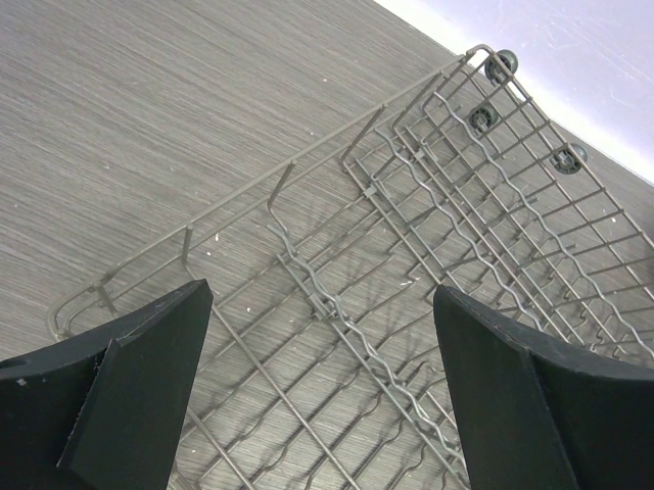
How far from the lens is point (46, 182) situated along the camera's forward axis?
0.294 metres

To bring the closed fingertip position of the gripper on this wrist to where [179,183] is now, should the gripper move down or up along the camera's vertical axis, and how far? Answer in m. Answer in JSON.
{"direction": "up", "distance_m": 0.070}

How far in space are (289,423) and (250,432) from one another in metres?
0.032

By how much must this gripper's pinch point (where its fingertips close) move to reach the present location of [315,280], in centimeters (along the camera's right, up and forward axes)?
(-0.8, -1.1, 19.0)

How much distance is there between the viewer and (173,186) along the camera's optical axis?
1.078ft

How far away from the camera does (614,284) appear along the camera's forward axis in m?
0.492

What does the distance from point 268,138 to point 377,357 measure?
0.223 metres

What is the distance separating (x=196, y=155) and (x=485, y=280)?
0.311 m

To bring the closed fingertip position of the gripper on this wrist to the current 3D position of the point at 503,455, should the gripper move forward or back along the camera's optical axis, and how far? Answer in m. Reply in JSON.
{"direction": "back", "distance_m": 0.057}

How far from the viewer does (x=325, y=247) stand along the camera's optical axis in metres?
0.362

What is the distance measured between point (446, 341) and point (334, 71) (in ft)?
1.222

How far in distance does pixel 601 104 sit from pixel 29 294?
27.13 inches

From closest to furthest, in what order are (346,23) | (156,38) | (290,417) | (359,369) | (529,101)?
1. (290,417)
2. (359,369)
3. (156,38)
4. (529,101)
5. (346,23)

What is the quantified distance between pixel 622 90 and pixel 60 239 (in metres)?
0.663

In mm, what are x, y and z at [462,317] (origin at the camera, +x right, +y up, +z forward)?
(41, -21, 120)

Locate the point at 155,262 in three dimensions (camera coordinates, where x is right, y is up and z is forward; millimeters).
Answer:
(-131, -12, 305)

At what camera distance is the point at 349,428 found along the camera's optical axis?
31.9 cm

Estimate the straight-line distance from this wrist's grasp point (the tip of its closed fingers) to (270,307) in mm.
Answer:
186

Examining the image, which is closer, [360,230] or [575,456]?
[575,456]

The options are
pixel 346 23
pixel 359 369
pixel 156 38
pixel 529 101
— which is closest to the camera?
pixel 359 369

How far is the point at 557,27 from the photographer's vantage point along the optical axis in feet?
1.577

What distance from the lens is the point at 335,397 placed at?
320mm

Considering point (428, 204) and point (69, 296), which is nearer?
point (69, 296)

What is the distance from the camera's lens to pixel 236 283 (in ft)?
1.059

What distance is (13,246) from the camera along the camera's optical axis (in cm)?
27.4

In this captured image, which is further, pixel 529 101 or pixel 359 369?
pixel 529 101

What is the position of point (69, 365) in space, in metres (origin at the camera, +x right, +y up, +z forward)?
(-0.046, -0.021, 0.070)
